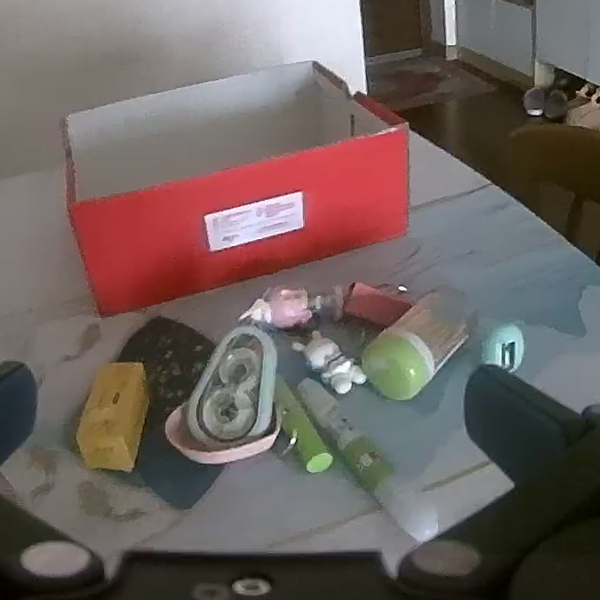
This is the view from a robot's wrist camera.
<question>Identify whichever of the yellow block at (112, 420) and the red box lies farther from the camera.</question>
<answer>the red box</answer>
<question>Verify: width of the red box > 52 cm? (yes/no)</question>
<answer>no</answer>
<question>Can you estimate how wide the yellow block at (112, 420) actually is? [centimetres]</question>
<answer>4.0 cm</answer>
